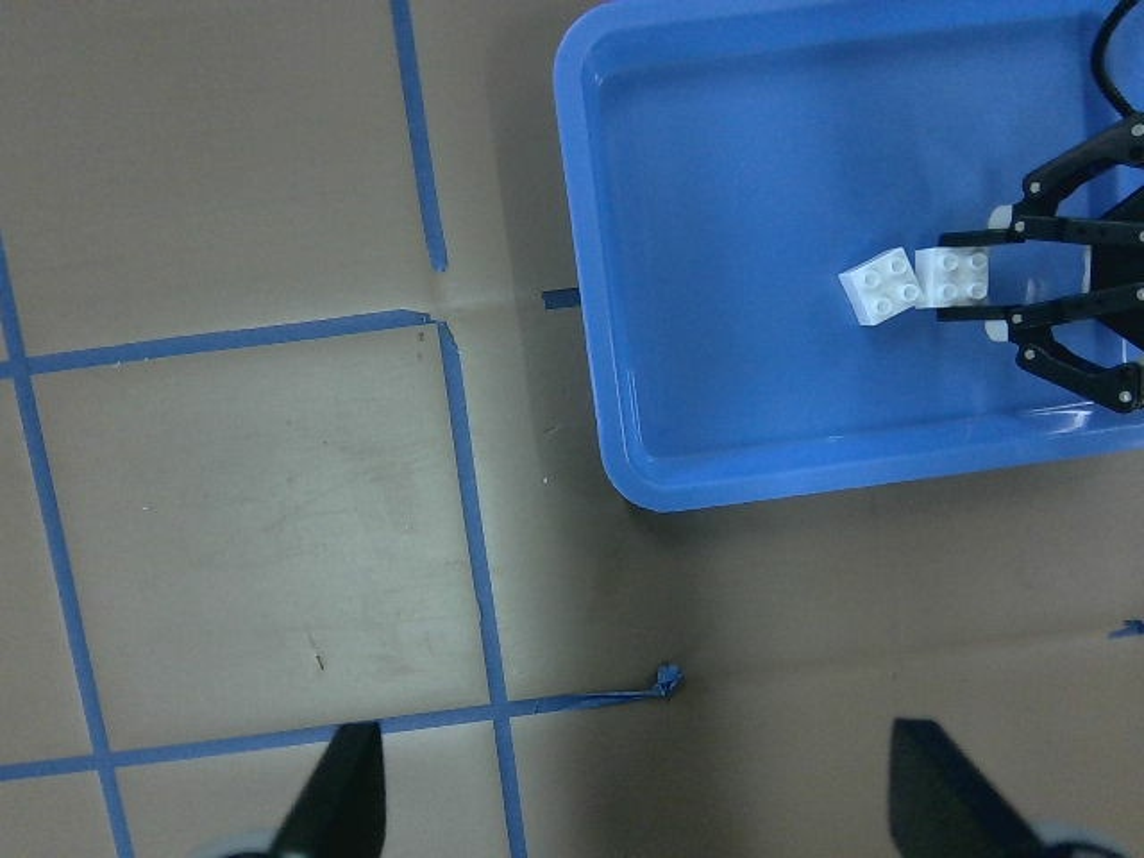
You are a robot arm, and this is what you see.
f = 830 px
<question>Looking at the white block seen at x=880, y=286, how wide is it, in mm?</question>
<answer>36</answer>
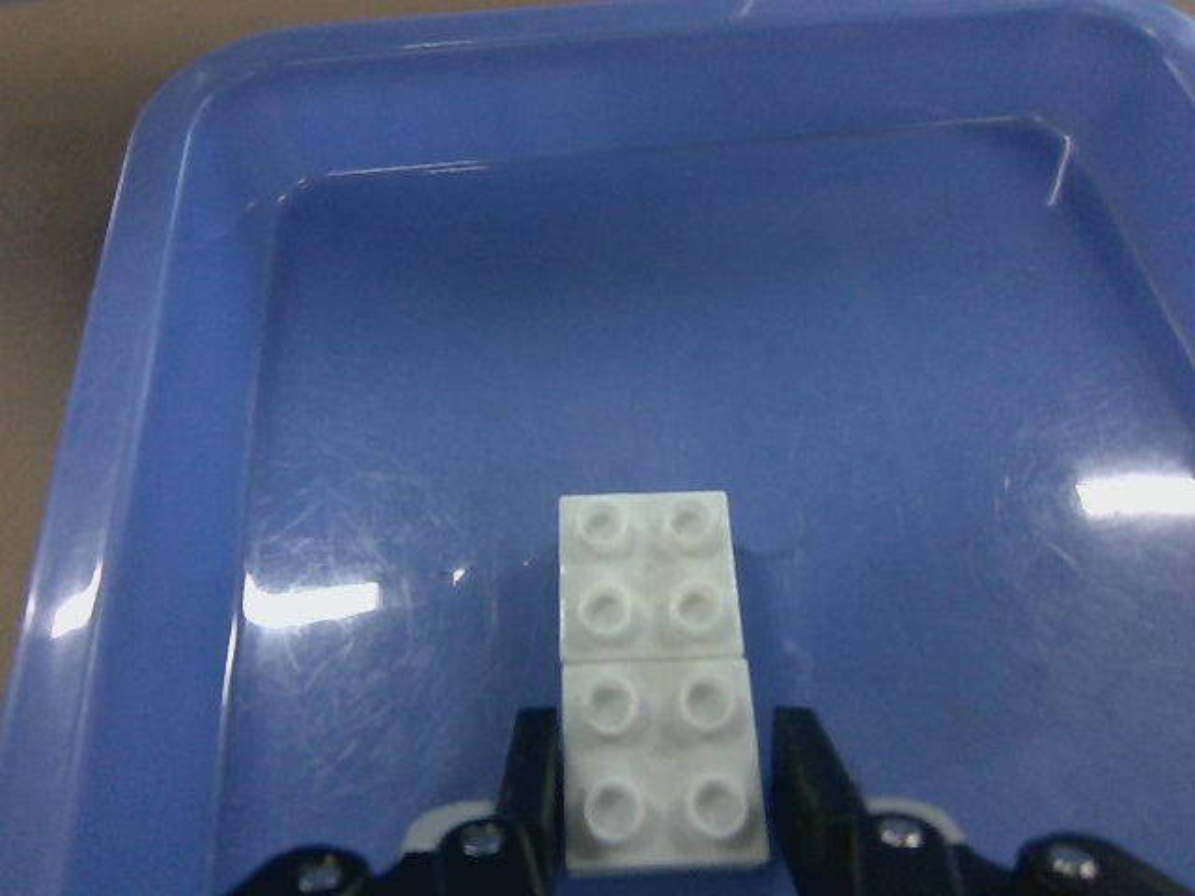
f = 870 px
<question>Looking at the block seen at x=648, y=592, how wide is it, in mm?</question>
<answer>31</answer>
